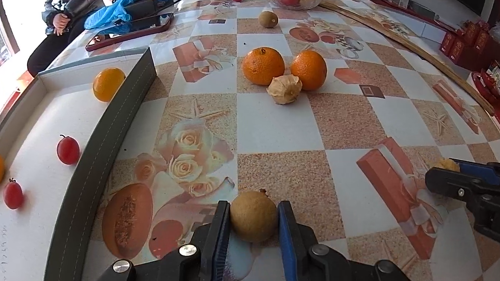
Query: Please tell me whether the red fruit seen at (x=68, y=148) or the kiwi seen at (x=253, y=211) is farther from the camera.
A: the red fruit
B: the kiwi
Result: A: the red fruit
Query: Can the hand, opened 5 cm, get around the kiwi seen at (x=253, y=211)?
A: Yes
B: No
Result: A: Yes
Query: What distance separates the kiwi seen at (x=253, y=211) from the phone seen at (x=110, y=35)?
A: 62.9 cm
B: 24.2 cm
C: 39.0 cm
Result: C: 39.0 cm
